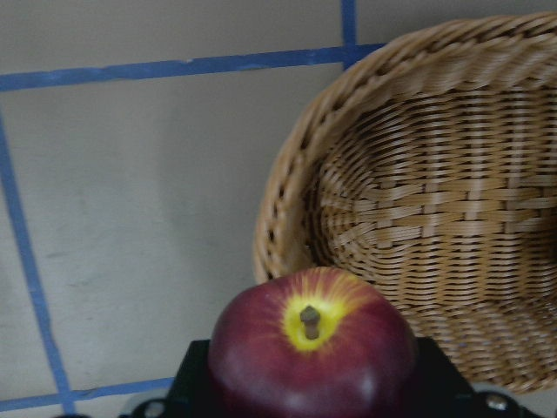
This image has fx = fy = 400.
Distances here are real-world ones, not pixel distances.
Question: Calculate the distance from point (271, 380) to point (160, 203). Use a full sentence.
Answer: The estimated distance from point (160, 203) to point (271, 380) is 19.6 centimetres.

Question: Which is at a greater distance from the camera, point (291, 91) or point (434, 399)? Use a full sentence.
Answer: Of point (291, 91) and point (434, 399), the one with the larger depth is point (291, 91).

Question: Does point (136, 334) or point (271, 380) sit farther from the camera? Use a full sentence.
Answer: When point (136, 334) and point (271, 380) are compared by camera distance, the farther is point (136, 334).

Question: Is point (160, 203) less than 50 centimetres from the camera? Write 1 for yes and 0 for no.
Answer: 1

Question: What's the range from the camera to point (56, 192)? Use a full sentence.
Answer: Point (56, 192) appears at a camera distance of 27.4 centimetres.

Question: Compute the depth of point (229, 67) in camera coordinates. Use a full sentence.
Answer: Point (229, 67) is at a depth of 26.6 centimetres.

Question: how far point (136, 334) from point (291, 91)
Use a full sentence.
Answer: In the real scene, point (136, 334) and point (291, 91) are separated by 21.4 centimetres, point to point.

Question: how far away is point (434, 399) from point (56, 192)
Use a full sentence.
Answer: Point (434, 399) lies at a distance from point (56, 192) of about 26.0 centimetres.

